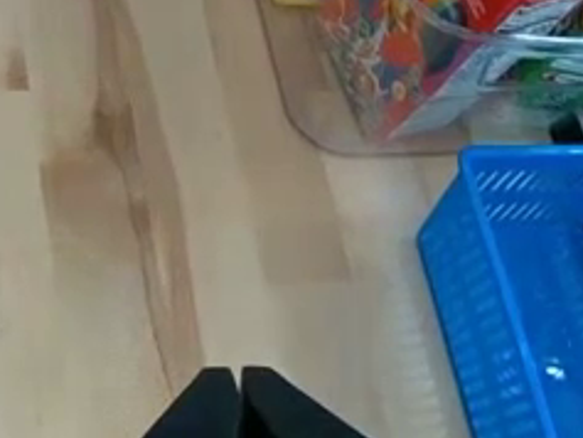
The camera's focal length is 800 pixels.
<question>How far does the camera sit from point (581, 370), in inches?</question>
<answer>15.4</answer>
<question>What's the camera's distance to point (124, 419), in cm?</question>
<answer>29.3</answer>
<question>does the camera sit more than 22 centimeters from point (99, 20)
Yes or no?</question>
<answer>yes</answer>
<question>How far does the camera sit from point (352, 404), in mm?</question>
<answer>337</answer>
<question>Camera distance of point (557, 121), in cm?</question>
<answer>43.9</answer>
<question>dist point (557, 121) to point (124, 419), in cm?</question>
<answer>27.5</answer>
